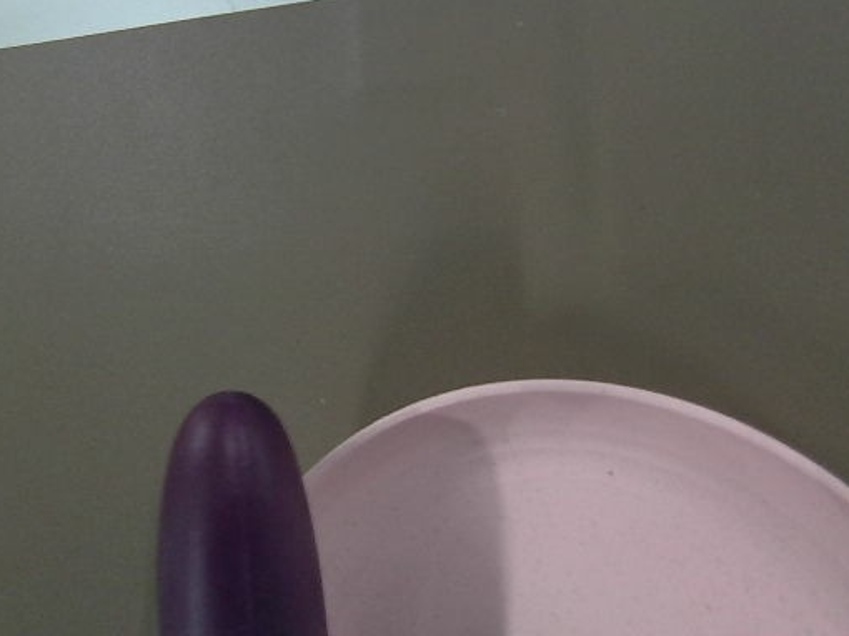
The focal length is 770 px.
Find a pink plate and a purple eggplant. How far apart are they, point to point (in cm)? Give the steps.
Pink plate: pixel (520, 506), depth ≈ 21.8 cm
Purple eggplant: pixel (238, 556), depth ≈ 17.6 cm
Offset across the image ≈ 7.3 cm
Depth offset = 21.8 - 17.6 = 4.2 cm
Straight-line distance = √(offset across the image² + depth offset²) = √(7.3² + 4.2²) = 8.4 cm
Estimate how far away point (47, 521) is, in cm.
27.9
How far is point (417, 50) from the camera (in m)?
0.255
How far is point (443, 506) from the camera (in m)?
0.223
